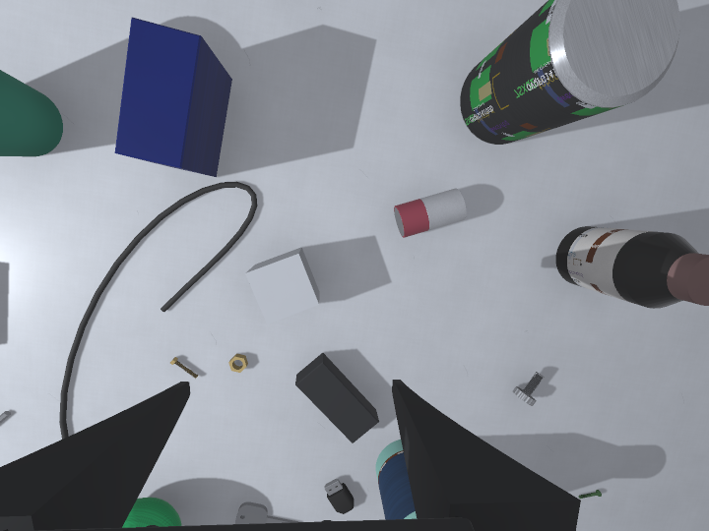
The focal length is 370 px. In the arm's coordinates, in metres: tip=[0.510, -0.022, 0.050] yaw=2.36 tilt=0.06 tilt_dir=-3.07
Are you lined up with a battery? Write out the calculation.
Battery: at (430, 212)
Going straight down, the gripper lands at: (306, 299)
Offset right in the image ≈ 0.094 m
Offset up in the image ≈ 0.072 m
Image right, in the arm's axes = (cos(yaw), sin(yaw)) = (cos(2.36), sin(2.36)) = (-0.710, 0.704)
Image up, in the arm's axes = (-sin(yaw), cos(yaw)) = (-0.704, -0.710)
Move = offset right × image right + offset up × image up = 0.094 × (-0.710, 0.704) + 0.072 × (-0.704, -0.710) = (-0.117, 0.015) m
New position = tip + move = (0.510, -0.022) + (-0.117, 0.015) = (0.393, -0.007) m
Distance to move = √((-0.117)² + 0.015²) = 0.118 m
Lined up (within 0.02 m)? 0.118 ≥ 0.02, so no
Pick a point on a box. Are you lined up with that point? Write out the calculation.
Box: at (172, 99)
Going straight down, the gripper lands at: (306, 299)
Offset right in the image ≈ -0.070 m
Offset up in the image ≈ 0.135 m
Image right, in the arm's axes = (cos(yaw), sin(yaw)) = (cos(2.36), sin(2.36)) = (-0.710, 0.704)
Image up, in the arm's axes = (-sin(yaw), cos(yaw)) = (-0.704, -0.710)
Move = offset right × image right + offset up × image up = -0.070 × (-0.710, 0.704) + 0.135 × (-0.704, -0.710) = (-0.045, -0.145) m
New position = tip + move = (0.510, -0.022) + (-0.045, -0.145) = (0.465, -0.167) m
Distance to move = √((-0.045)² + (-0.145)²) = 0.152 m
Lined up (within 0.02 m)? 0.152 ≥ 0.02, so no
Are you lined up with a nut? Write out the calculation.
Nut: at (234, 366)
Going straight down, the gripper lands at: (306, 299)
Offset right in the image ≈ -0.059 m
Offset up in the image ≈ -0.056 m
Image right, in the arm's axes = (cos(yaw), sin(yaw)) = (cos(2.36), sin(2.36)) = (-0.710, 0.704)
Image up, in the arm's axes = (-sin(yaw), cos(yaw)) = (-0.704, -0.710)
Move = offset right × image right + offset up × image up = -0.059 × (-0.710, 0.704) + (-0.056) × (-0.704, -0.710) = (0.081, -0.002) m
New position = tip + move = (0.510, -0.022) + (0.081, -0.002) = (0.591, -0.024) m
Distance to move = √(0.081² + (-0.002)²) = 0.081 m
Lined up (within 0.02 m)? 0.081 ≥ 0.02, so no
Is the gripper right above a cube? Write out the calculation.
Cube: at (284, 285)
Going straight down, the gripper lands at: (306, 299)
Offset right in the image ≈ -0.014 m
Offset up in the image ≈ 0.021 m
Image right, in the arm's axes = (cos(yaw), sin(yaw)) = (cos(2.36), sin(2.36)) = (-0.710, 0.704)
Image up, in the arm's axes = (-sin(yaw), cos(yaw)) = (-0.704, -0.710)
Move = offset right × image right + offset up × image up = -0.014 × (-0.710, 0.704) + 0.021 × (-0.704, -0.710) = (-0.005, -0.025) m
New position = tip + move = (0.510, -0.022) + (-0.005, -0.025) = (0.505, -0.047) m
Distance to move = √((-0.005)² + (-0.025)²) = 0.025 m
Lined up (within 0.02 m)? 0.025 ≥ 0.02, so no
